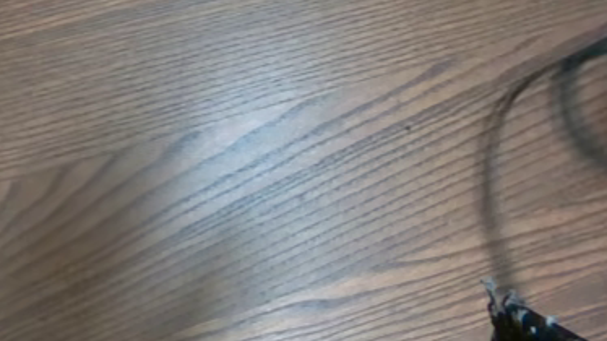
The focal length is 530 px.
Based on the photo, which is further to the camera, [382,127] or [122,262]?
[382,127]

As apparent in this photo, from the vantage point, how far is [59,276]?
0.32 metres

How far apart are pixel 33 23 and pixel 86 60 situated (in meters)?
0.04

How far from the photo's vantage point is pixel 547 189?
0.39 m

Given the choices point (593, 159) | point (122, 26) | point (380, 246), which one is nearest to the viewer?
point (122, 26)

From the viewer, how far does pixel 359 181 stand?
362mm

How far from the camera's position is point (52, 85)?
1.053 ft

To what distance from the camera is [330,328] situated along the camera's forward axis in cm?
35.1

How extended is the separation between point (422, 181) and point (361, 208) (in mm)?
48

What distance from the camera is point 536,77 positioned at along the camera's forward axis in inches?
15.63

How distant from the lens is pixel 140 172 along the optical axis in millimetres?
330

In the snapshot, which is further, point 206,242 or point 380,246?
point 380,246

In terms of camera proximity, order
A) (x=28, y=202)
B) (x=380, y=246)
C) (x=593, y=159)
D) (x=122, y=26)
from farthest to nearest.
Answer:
(x=593, y=159) → (x=380, y=246) → (x=122, y=26) → (x=28, y=202)

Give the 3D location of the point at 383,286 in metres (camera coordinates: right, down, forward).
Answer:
(0.052, 0.076, 0.361)

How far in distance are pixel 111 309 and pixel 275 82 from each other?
0.590 ft

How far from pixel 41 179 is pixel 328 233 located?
0.616ft

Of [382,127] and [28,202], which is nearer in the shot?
[28,202]

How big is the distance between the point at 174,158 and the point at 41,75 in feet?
0.33

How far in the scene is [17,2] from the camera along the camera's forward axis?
0.32m

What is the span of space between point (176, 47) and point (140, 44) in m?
0.02

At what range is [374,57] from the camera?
37.1 cm

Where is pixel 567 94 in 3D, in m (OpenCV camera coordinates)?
(0.189, -0.055, 0.402)

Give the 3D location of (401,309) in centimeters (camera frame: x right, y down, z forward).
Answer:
(6.3, 9.1, 36.2)
